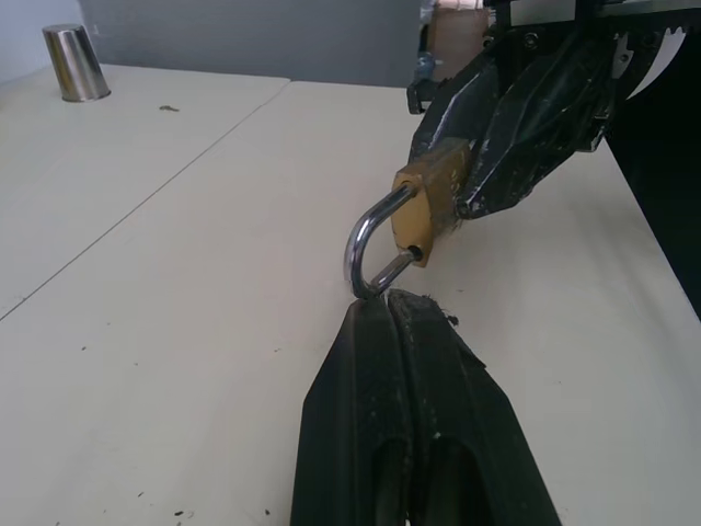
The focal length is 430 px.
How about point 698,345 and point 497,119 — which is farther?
point 698,345

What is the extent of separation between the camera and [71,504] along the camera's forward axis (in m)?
0.156

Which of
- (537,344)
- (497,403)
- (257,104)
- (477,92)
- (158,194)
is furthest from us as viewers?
(257,104)

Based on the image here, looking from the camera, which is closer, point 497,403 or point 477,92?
point 497,403

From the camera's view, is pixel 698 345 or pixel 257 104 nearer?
pixel 698 345

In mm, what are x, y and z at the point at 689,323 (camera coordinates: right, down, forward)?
(182, 32, 229)

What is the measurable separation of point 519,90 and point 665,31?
59 millimetres

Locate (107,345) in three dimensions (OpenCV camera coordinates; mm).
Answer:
(-123, 41, 215)

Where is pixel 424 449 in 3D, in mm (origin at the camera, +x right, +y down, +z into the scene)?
(10, 26, 61)

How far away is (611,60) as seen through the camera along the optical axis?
12.4 cm

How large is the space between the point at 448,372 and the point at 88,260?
0.894ft

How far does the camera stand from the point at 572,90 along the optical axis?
10.8 centimetres

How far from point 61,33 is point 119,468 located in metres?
0.495

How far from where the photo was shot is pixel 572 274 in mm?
259

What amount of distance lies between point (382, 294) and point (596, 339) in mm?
179

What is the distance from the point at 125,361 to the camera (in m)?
0.208

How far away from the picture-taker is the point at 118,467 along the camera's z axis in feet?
0.548

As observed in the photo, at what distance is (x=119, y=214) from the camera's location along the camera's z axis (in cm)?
31.0

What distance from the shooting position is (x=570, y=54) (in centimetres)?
11.4

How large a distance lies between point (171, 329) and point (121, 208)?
14.1cm

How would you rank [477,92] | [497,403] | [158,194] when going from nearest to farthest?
[497,403]
[477,92]
[158,194]

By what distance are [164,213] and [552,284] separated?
10.47 inches

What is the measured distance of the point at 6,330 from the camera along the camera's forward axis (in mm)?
223
